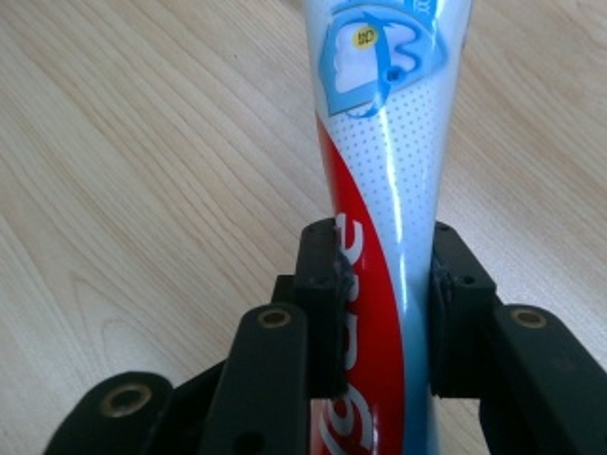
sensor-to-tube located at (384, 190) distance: 8 cm
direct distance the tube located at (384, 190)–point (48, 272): 20 cm
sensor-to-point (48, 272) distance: 22 cm
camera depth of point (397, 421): 8 cm
